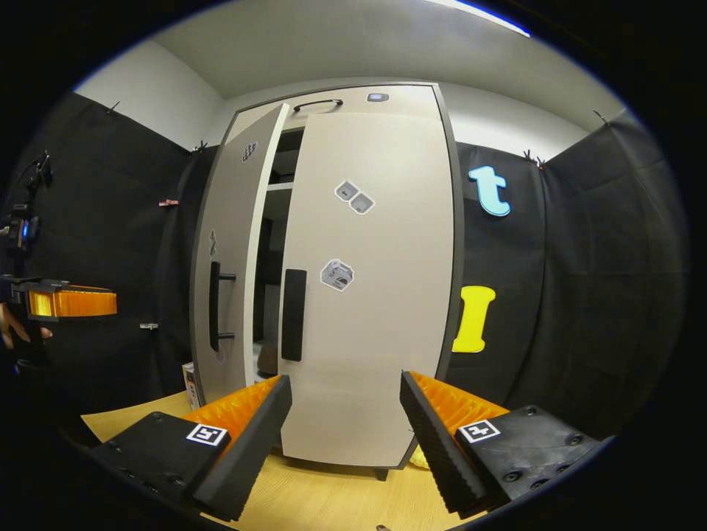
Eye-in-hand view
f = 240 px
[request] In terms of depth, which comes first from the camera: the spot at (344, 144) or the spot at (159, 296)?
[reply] the spot at (344, 144)
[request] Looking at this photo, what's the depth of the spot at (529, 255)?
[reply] 82.1 centimeters
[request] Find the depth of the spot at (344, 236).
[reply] 34.0 centimeters
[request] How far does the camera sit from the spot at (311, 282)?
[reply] 34.1 centimeters
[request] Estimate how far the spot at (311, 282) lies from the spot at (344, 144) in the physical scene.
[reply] 26.6 centimeters
